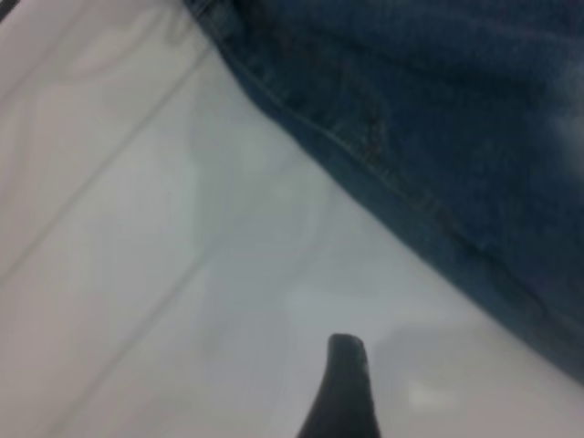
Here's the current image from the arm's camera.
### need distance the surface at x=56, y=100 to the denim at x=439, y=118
0.250 m

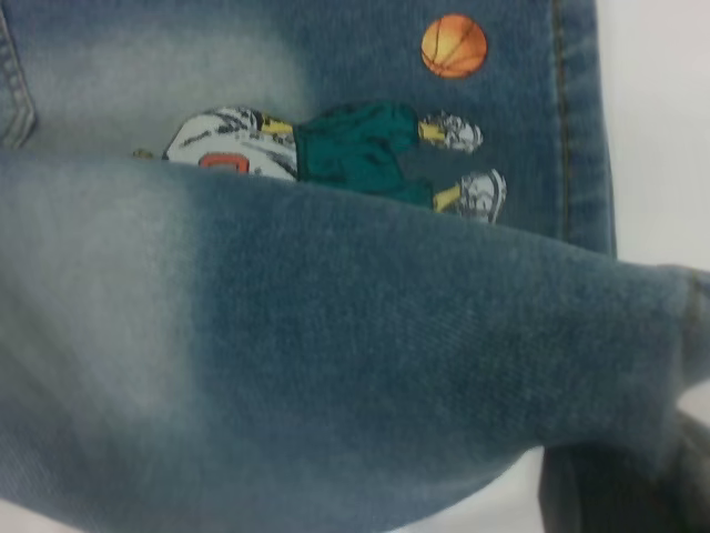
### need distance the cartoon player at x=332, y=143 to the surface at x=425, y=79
0.050 m

